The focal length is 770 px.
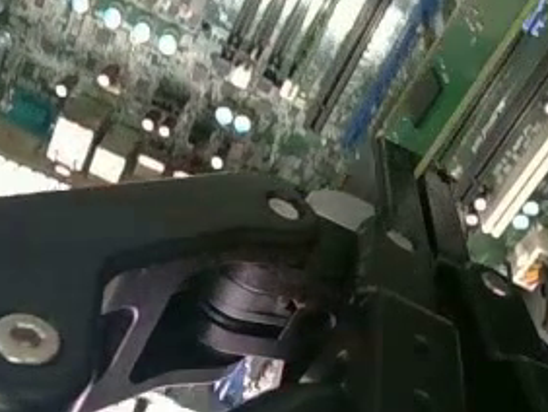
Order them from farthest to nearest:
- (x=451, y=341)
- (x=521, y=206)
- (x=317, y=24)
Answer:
(x=521, y=206) > (x=317, y=24) > (x=451, y=341)

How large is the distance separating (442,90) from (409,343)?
8.3 centimetres

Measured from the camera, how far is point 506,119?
351 mm

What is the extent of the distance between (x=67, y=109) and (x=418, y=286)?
28.2 centimetres

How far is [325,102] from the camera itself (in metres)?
0.357

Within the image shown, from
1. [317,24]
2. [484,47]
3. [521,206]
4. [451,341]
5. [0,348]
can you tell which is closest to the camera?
[0,348]

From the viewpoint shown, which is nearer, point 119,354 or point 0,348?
point 0,348

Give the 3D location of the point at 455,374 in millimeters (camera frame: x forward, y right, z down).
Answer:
(89, 22, 20)

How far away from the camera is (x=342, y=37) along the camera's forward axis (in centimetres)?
34.7

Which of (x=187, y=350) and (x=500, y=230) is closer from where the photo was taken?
(x=187, y=350)

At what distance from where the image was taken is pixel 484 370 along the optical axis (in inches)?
4.09

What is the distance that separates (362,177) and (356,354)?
0.068m

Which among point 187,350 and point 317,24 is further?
point 317,24

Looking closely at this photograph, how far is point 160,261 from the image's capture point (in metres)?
0.094

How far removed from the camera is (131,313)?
0.316 ft

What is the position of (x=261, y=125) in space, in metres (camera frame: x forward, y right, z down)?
(0.377, -0.005, -0.039)

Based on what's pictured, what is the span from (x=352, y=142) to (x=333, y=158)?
1.4cm

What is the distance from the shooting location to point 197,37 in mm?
358

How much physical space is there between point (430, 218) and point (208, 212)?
0.052 metres

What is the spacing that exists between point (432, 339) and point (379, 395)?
0.017 metres

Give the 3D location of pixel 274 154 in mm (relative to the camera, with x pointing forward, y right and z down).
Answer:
(384, 1, -25)

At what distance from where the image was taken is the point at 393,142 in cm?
16.2

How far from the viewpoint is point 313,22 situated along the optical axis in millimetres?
345
